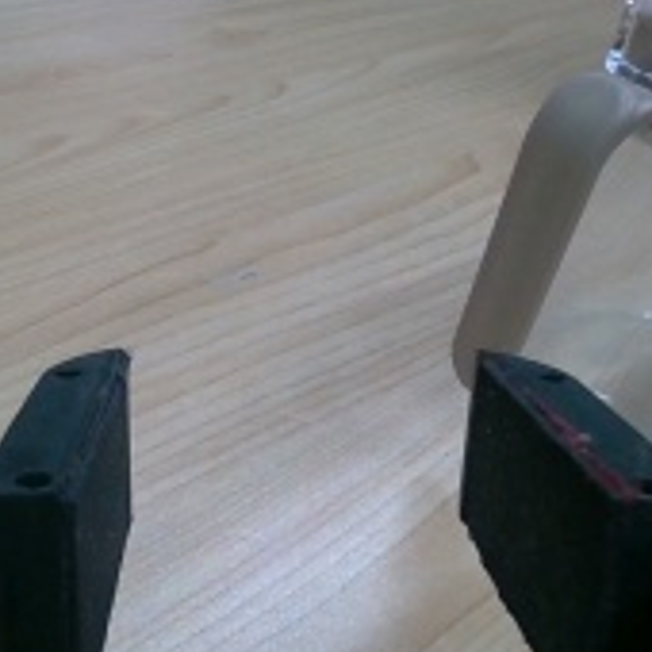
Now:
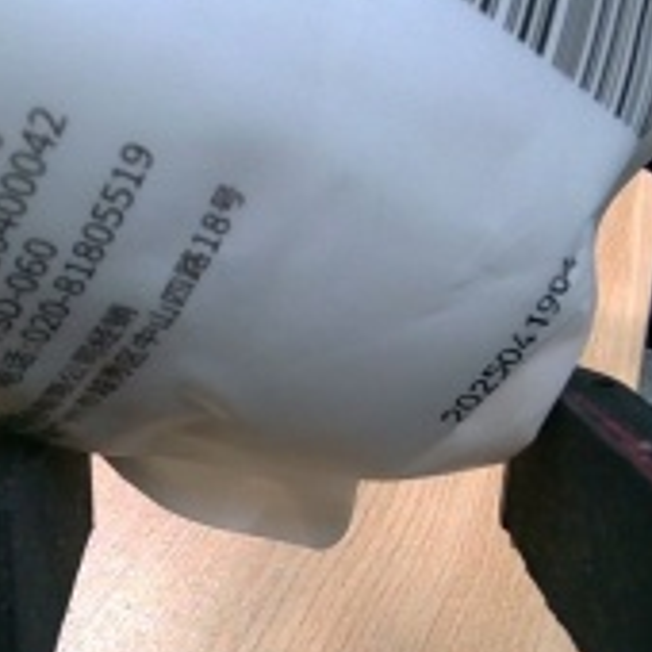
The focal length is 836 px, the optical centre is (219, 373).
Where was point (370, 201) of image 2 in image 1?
out of view
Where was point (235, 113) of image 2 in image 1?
out of view
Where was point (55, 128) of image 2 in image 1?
out of view
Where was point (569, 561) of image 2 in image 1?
on the gripper
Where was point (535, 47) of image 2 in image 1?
out of view
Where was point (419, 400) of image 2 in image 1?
out of view
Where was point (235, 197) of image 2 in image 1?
out of view
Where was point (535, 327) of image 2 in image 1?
out of view
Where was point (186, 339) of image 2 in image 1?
out of view
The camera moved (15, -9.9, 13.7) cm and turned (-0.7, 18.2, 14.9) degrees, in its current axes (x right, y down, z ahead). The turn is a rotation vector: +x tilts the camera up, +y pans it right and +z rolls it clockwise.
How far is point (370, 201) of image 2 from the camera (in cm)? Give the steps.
Match in image 1: out of view, so can't triangulate
Depth by eye: about 6.2 cm
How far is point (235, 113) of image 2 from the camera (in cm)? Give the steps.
Match in image 1: out of view, so can't triangulate
Depth by eye: about 5.6 cm
